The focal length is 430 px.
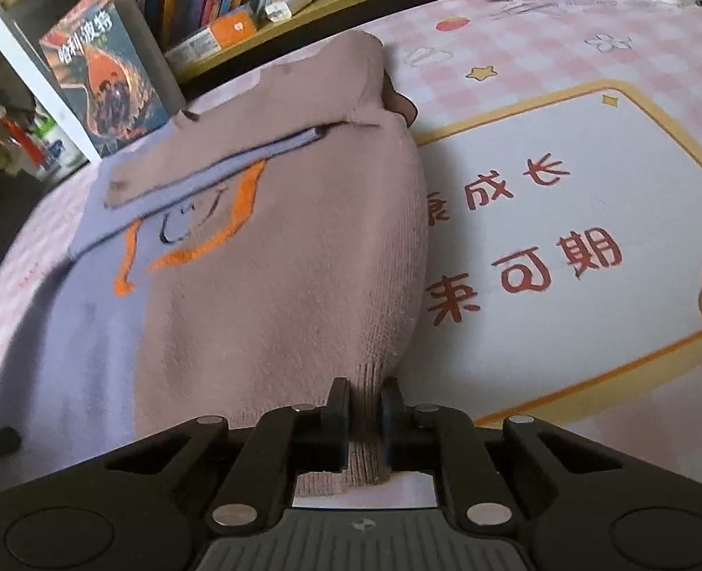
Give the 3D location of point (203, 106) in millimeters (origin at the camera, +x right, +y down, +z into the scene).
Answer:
(-195, -234, 511)

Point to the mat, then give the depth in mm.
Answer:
(578, 247), 186 mm

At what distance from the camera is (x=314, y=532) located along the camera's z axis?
0.05 m

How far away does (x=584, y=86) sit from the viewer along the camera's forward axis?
0.838 feet

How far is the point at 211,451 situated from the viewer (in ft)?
0.25

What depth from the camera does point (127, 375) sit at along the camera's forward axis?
0.22 metres

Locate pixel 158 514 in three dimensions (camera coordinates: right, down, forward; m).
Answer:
(-0.029, 0.034, 0.053)

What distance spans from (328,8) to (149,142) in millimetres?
295

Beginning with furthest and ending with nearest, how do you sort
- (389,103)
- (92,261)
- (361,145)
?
(92,261) > (389,103) > (361,145)

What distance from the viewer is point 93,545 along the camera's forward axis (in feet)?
0.14

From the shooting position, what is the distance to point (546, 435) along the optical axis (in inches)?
3.09

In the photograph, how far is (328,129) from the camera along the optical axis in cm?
29.8

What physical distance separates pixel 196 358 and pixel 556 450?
17.3cm

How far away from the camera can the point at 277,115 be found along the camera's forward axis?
1.129 ft

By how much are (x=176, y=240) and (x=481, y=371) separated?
24.0 cm

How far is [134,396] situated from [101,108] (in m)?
0.52

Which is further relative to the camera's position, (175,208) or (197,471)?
(175,208)

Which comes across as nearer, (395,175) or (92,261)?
(395,175)
